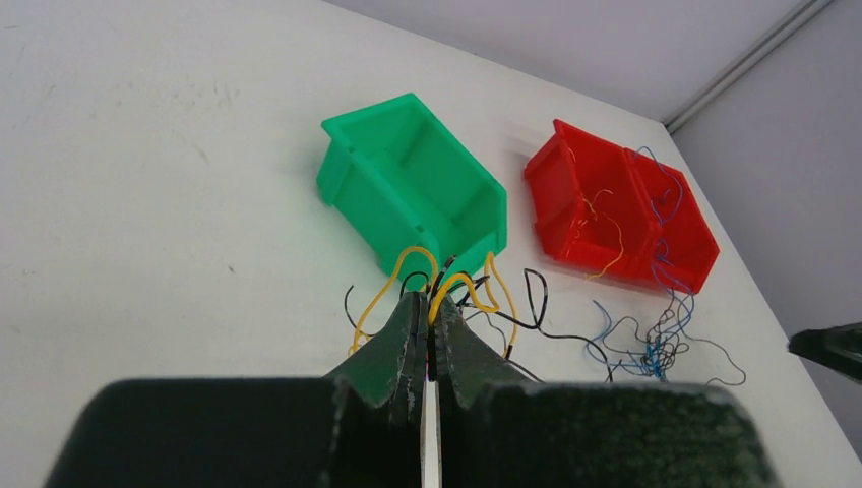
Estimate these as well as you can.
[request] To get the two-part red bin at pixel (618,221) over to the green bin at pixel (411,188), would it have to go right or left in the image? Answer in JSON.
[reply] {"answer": "left"}
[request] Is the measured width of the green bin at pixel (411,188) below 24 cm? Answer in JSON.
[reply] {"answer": true}
